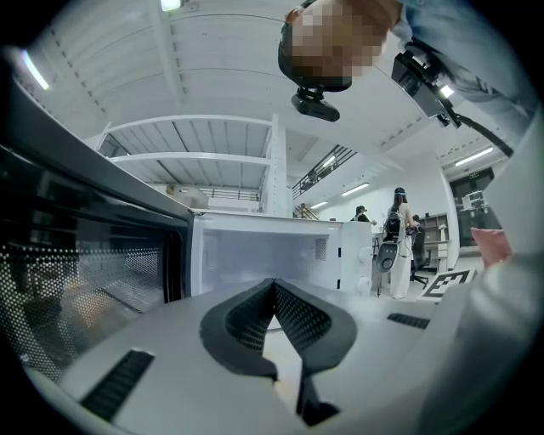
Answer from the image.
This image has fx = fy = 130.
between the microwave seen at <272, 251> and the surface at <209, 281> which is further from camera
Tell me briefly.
The microwave seen at <272, 251>.
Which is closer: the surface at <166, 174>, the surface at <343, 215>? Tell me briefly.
I'd say the surface at <166, 174>.
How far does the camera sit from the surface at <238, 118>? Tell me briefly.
I'd estimate 928 millimetres.
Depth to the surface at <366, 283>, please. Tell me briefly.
About 243 millimetres.
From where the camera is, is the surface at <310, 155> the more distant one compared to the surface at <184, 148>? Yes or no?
Yes
